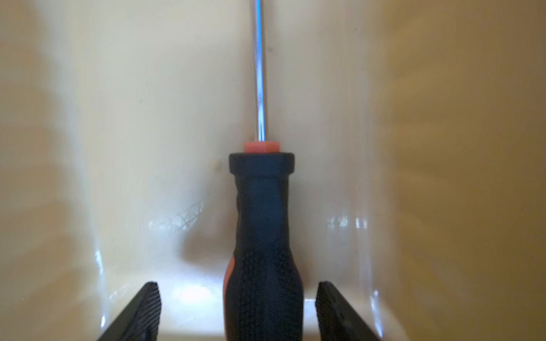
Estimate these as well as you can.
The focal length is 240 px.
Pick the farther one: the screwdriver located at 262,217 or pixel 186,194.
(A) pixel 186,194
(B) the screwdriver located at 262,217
A

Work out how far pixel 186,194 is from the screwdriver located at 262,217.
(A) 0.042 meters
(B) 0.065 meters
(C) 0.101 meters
A

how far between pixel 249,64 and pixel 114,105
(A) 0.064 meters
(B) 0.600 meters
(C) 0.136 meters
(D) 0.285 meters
A

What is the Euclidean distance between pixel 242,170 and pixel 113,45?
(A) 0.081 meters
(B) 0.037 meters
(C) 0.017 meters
A

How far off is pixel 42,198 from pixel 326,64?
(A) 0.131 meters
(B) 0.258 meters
A

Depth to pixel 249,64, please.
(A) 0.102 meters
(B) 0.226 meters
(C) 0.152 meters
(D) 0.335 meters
A

